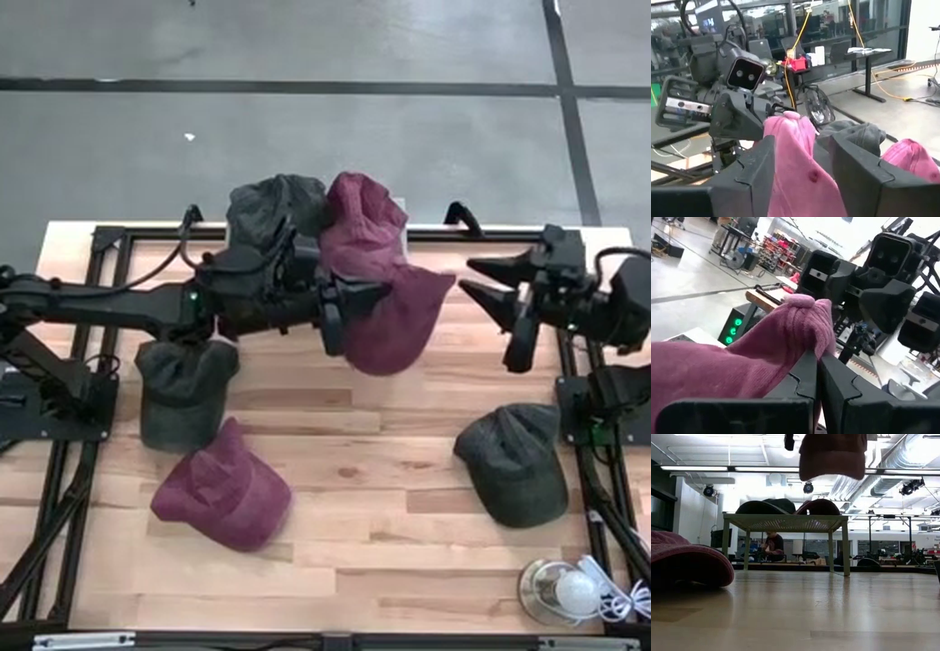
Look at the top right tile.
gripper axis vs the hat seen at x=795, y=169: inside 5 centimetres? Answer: Yes.
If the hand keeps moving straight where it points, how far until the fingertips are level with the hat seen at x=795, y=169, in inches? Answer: Approx. 0.9 inches.
